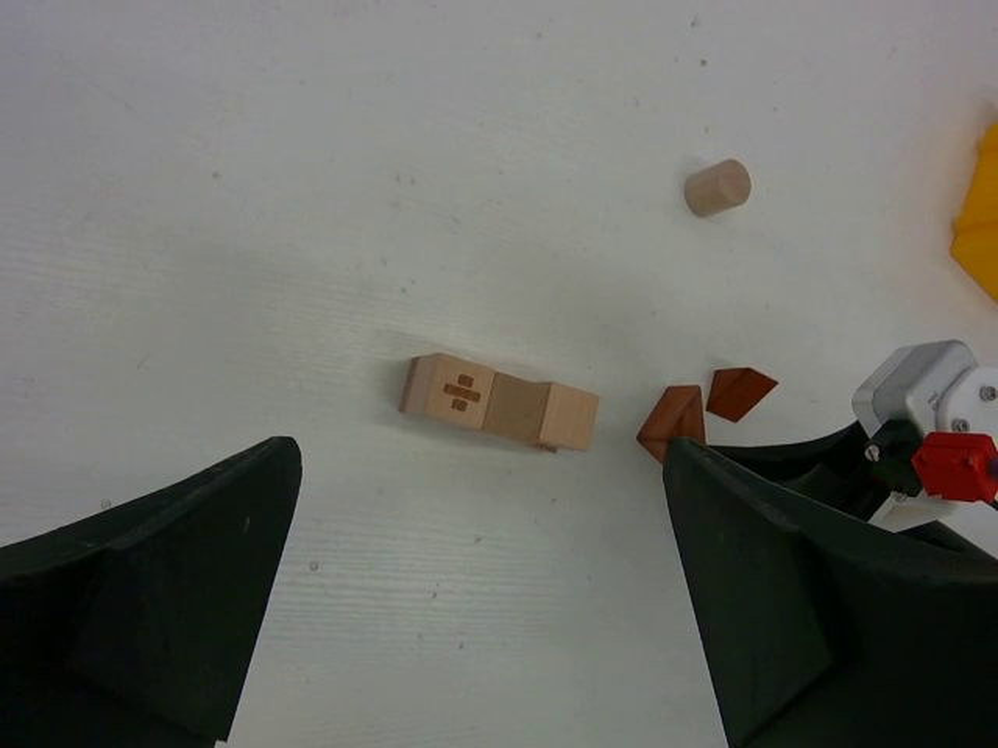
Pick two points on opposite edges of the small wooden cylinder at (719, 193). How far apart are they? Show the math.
Real size ≈ 2.9 cm
Edges: (709, 167), (726, 209)
Size in pixels = √((726 - 709)² + (209 - 167)²) = 45 px
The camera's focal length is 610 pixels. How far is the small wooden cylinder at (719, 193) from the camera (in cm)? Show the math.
Distance from the camera = focal length · real size / size in pixels = 610 · 2.9 / 45 = 39.3 cm
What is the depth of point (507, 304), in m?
0.344
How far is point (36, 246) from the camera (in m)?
0.248
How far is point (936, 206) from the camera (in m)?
0.537
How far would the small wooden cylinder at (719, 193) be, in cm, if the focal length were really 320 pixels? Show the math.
Distance from the camera = focal length · real size / size in pixels = 320 · 2.9 / 45 = 20.6 cm
